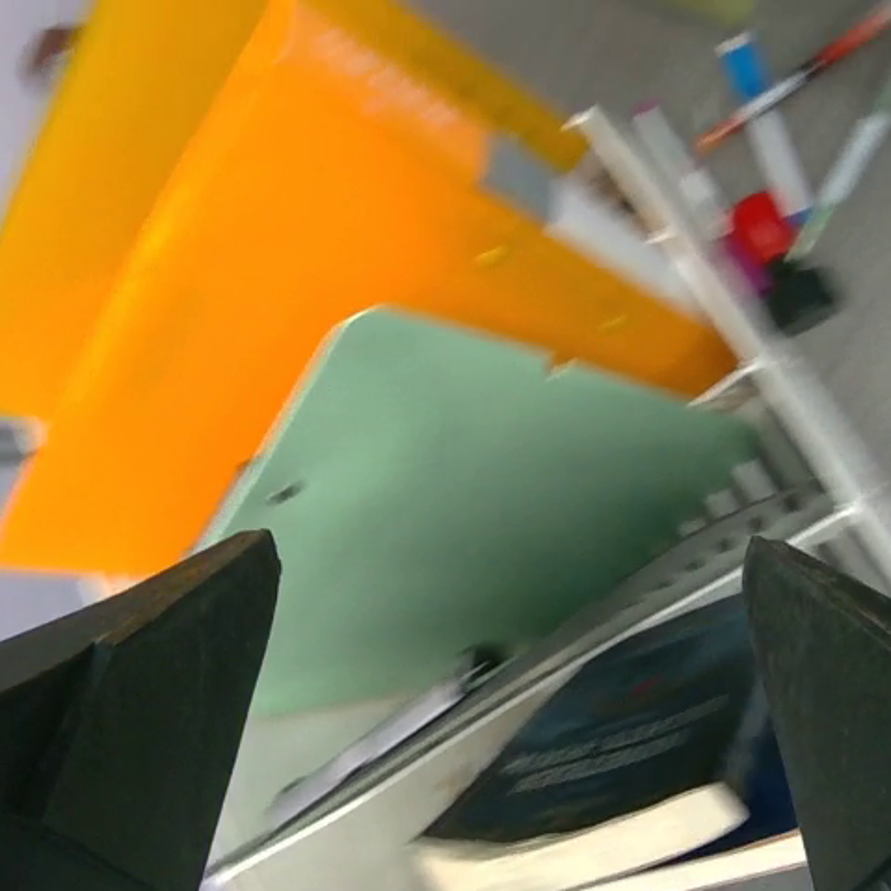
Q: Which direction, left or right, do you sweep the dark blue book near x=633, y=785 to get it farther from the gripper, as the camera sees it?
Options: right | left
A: right
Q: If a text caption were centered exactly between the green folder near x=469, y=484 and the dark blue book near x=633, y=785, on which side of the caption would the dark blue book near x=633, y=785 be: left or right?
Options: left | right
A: right
